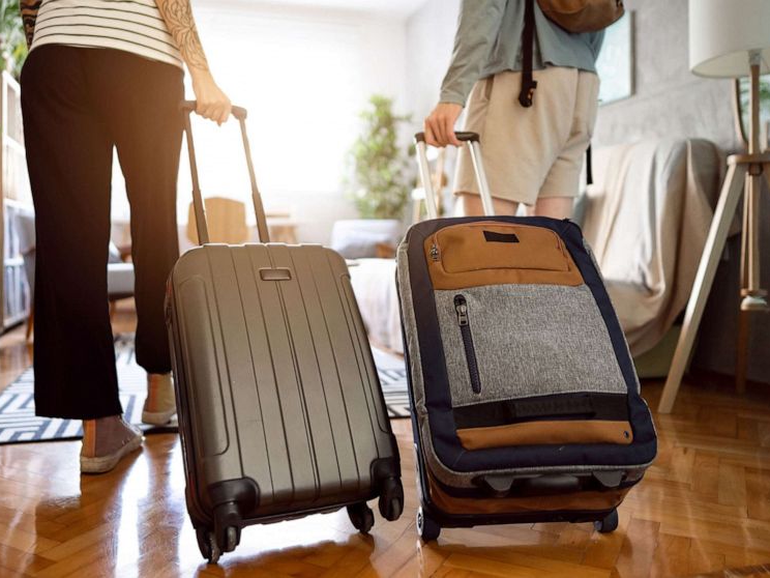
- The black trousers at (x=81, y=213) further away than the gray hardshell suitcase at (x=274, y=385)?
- Yes.
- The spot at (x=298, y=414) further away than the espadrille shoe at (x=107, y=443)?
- No.
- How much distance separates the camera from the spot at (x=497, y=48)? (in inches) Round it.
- ~93 in.
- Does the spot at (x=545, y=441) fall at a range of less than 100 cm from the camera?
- No.
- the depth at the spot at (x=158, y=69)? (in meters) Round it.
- ~2.27 m.
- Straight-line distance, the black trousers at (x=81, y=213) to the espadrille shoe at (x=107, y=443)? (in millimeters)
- ~582 mm.
